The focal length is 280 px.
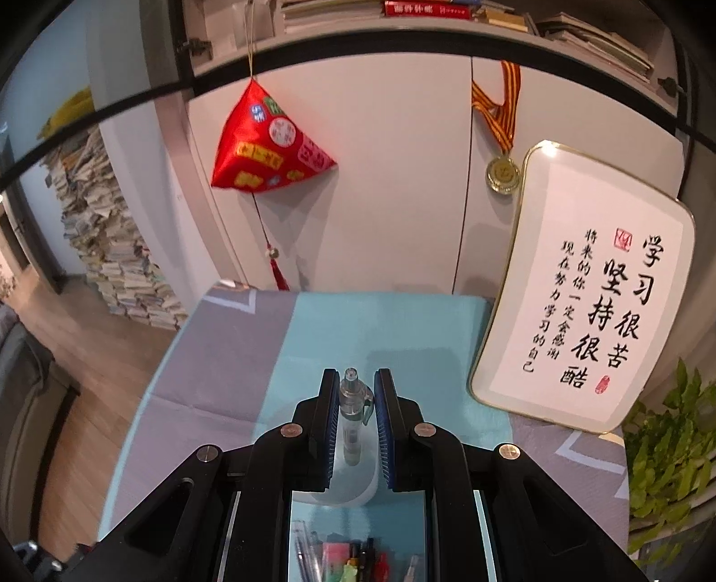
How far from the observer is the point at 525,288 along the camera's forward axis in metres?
0.20

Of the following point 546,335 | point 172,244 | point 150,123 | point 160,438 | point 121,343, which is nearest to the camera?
point 546,335

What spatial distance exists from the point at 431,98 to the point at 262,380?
0.46m

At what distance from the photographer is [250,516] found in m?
0.04

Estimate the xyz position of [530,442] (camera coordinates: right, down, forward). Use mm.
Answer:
(166, 141, 198)

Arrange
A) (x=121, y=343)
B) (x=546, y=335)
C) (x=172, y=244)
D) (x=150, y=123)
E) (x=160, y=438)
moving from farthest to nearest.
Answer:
(x=121, y=343), (x=172, y=244), (x=150, y=123), (x=160, y=438), (x=546, y=335)

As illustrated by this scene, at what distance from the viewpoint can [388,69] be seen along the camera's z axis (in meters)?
0.32

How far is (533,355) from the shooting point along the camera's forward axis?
0.667 ft

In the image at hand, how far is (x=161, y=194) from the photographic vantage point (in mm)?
464

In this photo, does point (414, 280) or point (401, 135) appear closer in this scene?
point (401, 135)

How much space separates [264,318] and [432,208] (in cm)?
34.2

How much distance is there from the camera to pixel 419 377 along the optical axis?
10.67 inches

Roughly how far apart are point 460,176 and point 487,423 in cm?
38.2

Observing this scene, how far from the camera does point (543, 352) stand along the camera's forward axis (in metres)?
0.20

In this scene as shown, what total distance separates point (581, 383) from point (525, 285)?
0.12 metres

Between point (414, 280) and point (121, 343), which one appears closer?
point (414, 280)

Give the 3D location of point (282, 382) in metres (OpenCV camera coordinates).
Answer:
(-0.081, 0.098, 0.279)

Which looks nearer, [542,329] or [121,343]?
[542,329]

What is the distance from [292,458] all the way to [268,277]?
2.132 ft

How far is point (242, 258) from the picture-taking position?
0.65 metres

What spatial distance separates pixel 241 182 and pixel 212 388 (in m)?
0.27

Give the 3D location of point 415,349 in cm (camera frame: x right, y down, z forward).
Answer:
(6.4, 6.4, 29.6)

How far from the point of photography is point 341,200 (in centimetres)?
49.9
